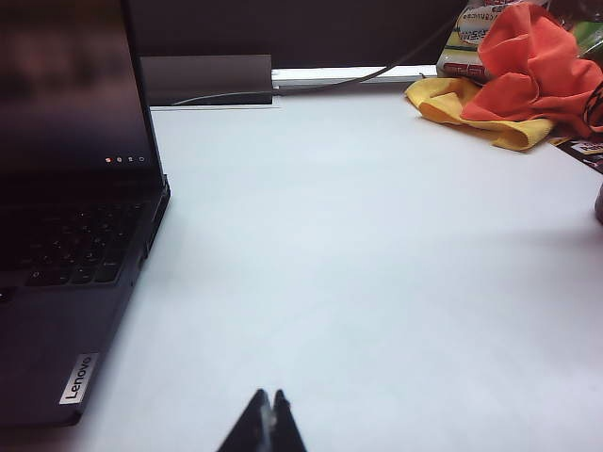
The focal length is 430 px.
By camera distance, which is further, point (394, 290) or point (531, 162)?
point (531, 162)

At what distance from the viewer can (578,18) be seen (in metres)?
0.61

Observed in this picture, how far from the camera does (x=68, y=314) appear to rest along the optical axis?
26.9 cm

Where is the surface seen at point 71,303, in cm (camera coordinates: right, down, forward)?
(-15.2, 5.1, 27.7)

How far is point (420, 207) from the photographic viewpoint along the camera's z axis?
1.332 ft

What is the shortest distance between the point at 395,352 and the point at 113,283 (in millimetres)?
191

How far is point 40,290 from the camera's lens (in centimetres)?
28.8

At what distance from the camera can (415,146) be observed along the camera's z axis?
1.724ft

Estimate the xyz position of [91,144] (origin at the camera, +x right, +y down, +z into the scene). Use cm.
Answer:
(-19.0, -7.1, 38.0)

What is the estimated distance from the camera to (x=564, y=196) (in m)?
0.42

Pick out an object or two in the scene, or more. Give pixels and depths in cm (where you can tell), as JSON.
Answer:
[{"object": "laptop", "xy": [66, 283], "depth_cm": 29.3}, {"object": "power cable", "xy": [375, 73]}]

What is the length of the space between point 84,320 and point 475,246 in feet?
0.96

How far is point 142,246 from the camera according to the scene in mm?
333

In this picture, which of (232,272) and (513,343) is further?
(232,272)

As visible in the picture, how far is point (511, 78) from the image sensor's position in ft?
1.77

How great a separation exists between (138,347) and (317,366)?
115 millimetres

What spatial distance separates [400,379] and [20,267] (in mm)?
272
